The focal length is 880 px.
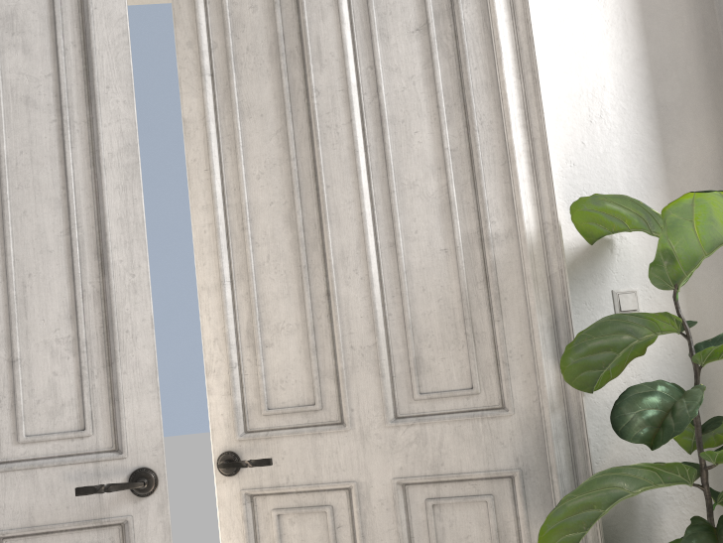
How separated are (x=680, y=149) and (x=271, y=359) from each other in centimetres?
141

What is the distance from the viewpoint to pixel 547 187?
2.60m

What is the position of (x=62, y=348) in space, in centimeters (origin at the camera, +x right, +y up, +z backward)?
(-83, -21, -239)

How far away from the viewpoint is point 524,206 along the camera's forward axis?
2.60m

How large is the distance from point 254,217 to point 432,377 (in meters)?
0.77

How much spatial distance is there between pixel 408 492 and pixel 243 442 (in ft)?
1.78

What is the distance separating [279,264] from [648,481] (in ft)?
4.15

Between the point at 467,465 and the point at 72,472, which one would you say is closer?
the point at 72,472

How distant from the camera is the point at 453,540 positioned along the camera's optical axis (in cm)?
258

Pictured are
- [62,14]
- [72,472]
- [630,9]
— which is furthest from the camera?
[630,9]

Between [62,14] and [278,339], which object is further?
[278,339]

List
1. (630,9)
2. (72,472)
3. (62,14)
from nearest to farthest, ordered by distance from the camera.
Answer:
(72,472) < (62,14) < (630,9)

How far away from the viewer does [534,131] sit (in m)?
2.63

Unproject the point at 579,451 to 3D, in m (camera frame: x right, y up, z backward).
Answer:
(0.61, -0.51, -2.50)

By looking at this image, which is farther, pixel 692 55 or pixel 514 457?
pixel 692 55

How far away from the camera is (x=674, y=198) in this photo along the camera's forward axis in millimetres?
2689

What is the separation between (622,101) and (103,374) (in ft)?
5.66

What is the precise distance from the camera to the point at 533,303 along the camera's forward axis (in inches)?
101

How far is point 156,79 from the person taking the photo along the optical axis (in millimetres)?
40205

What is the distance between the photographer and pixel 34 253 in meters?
2.42

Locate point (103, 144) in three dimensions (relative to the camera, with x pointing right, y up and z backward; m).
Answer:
(-0.73, 0.36, -2.48)

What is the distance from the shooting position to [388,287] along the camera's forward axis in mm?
2711

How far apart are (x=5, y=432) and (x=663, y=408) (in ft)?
5.56
